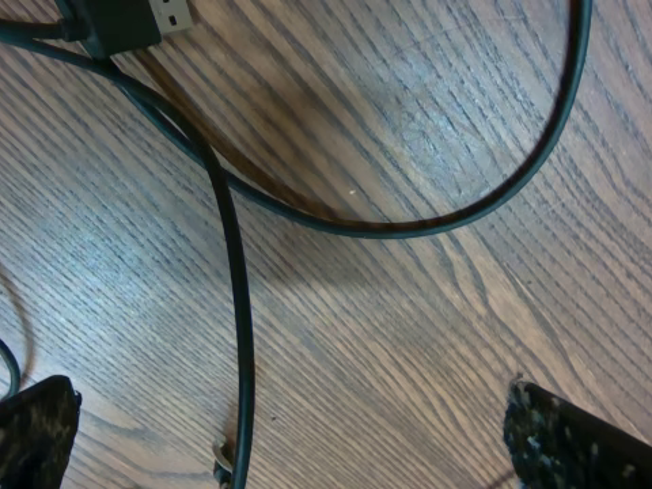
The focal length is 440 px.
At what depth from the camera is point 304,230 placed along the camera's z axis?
0.159 m

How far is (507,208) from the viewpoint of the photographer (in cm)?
16.2

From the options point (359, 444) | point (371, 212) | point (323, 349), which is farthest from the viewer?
point (359, 444)

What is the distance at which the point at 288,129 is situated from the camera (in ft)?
0.474

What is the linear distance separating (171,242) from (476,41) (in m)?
0.121

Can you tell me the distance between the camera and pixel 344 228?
0.520 feet

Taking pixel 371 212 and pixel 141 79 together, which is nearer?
pixel 141 79

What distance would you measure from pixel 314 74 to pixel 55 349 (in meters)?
0.149

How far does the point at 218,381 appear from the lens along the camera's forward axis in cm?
18.5

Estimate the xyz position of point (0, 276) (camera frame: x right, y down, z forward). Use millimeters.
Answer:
(-124, 12, 158)

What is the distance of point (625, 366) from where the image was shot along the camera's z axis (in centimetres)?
19.5

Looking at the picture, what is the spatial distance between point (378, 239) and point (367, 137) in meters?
0.037

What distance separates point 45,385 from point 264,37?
110 mm

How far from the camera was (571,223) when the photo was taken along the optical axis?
0.166m

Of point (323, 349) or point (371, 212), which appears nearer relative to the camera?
point (371, 212)

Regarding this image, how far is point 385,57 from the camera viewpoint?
0.138 meters

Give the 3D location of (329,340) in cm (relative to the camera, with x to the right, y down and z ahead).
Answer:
(0.1, 3.9, 18.0)

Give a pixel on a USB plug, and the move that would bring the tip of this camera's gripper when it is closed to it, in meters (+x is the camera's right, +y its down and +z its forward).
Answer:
[137,21], offset (-0.043, -0.094, 0.019)
